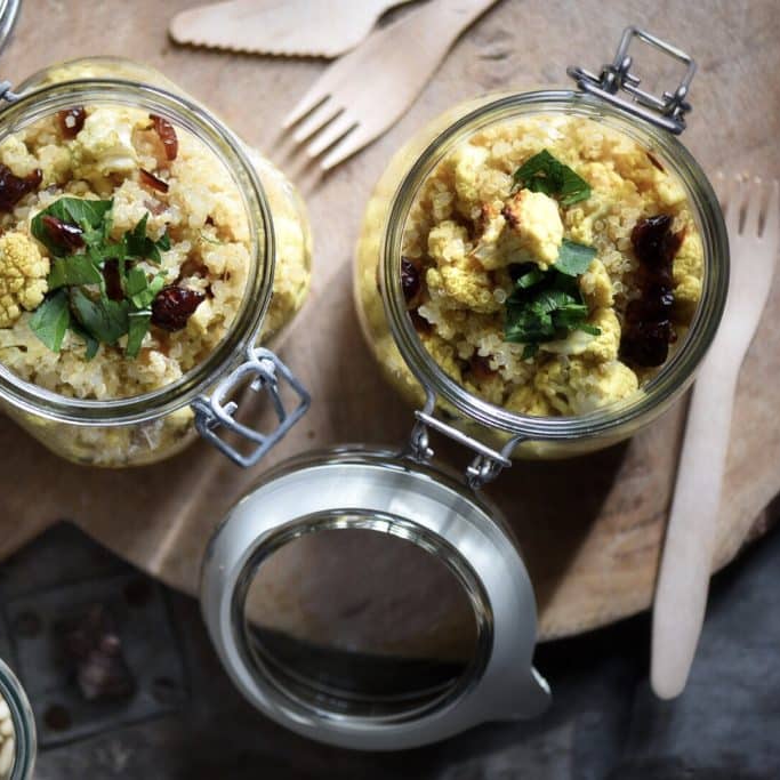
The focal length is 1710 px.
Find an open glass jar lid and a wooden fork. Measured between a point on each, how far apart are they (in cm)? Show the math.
Open glass jar lid: pixel (358, 597), depth ~ 54.3 cm
Wooden fork: pixel (709, 437), depth ~ 53.5 cm
Gap across the image ~ 12.1 cm
Depth gap = 54.3 - 53.5 = 0.8 cm
Straight-line distance = sqrt(gap across the image**2 + depth gap**2) = sqrt(12.1**2 + 0.8**2) = 12.1 cm
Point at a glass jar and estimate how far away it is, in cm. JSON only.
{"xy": [408, 190], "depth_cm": 47.2}
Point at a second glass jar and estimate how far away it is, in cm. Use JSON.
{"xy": [195, 385], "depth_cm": 46.2}
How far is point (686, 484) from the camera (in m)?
0.537
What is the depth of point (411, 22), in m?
0.532
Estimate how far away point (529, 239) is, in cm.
45.2
